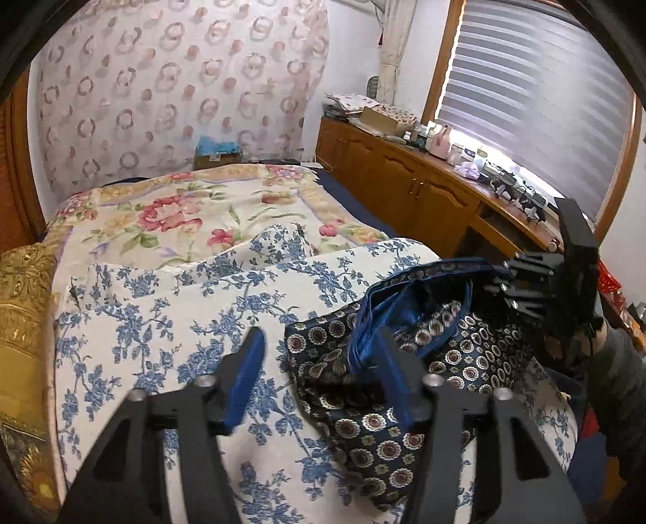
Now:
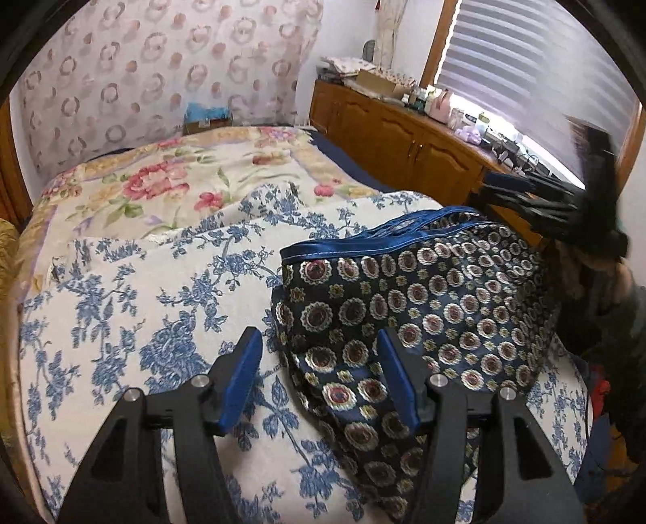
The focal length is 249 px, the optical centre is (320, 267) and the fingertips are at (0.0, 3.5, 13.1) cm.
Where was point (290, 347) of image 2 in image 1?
[297, 367]
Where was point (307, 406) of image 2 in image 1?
[309, 411]
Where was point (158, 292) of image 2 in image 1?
[191, 323]
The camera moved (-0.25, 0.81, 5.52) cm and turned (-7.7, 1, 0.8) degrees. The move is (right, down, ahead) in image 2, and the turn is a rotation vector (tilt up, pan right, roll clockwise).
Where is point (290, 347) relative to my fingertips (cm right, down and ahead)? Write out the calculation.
Same point in image 1: (297, 367)
Lens distortion: too large to triangulate
Depth ≈ 13.6 cm
Right of the camera ≈ -1.7 cm
Down from the camera ≈ 4.6 cm
From the fingertips = (right, down, depth) − fingertips = (-1.7, 4.6, 13.6) − (0.0, 3.5, 13.1) = (-1.7, 1.1, 0.5) cm
Between the fingers? maybe
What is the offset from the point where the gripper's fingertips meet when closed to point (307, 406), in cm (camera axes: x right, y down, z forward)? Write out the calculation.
Same point in image 1: (309, 411)
Lens distortion: too large to triangulate
Depth ≈ 12.8 cm
Right of the camera ≈ -0.8 cm
Down from the camera ≈ 8.1 cm
From the fingertips = (right, down, depth) − fingertips = (-0.8, 8.1, 12.8) − (0.0, 3.5, 13.1) = (-0.8, 4.6, -0.3) cm
Between the fingers? no
